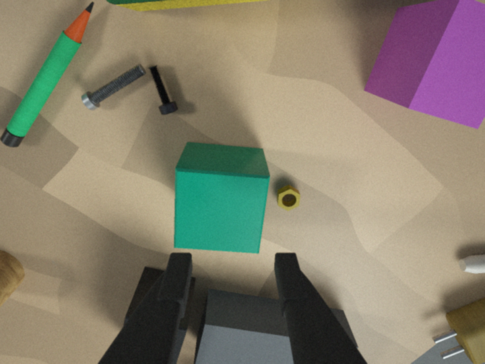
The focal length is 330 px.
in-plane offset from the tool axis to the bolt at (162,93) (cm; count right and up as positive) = (-4, +6)
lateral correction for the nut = right
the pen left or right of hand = left
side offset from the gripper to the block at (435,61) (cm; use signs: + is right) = +8
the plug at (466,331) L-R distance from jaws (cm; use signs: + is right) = +16
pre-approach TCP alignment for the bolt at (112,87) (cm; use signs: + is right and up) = (-6, +6)
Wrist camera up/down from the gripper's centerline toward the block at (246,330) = down
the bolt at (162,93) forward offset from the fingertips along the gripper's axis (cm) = 7
